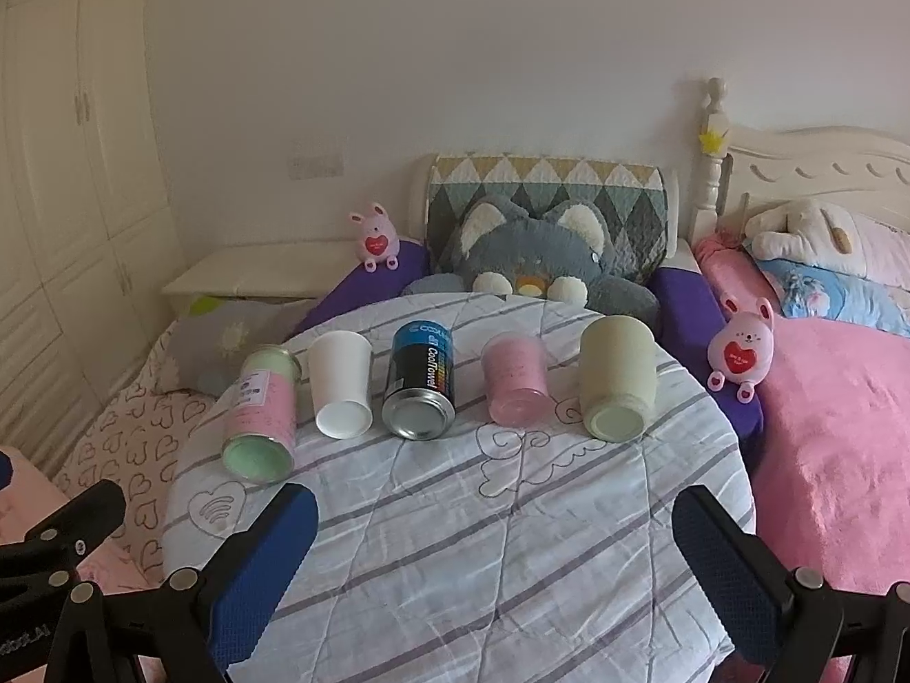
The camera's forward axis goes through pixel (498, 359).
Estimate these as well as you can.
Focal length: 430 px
Could you estimate the x, y, z coordinates of the grey cat plush relative to the camera? I'd like them in centimeters, and the axes are x right, y down, z forward.
(9.9, -27.9, 96.0)
